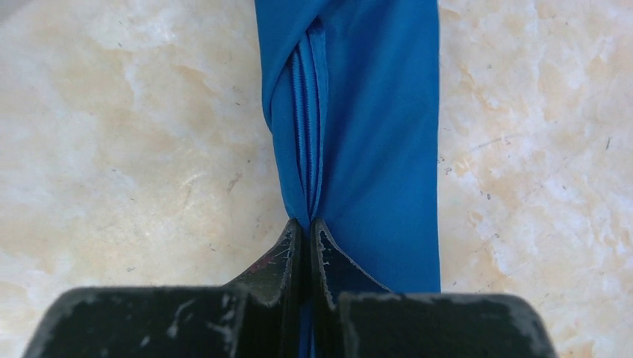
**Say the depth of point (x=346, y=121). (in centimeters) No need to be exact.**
Somewhere near 15 centimeters.

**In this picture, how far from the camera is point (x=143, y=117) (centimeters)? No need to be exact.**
Roughly 14 centimeters from the viewpoint.

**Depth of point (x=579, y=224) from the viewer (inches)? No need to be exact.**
The camera is 7 inches from point (x=579, y=224).

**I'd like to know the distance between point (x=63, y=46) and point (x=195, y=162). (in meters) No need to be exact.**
0.07 meters

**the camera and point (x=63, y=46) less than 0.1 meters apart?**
nope

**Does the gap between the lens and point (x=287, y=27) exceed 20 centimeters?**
nope

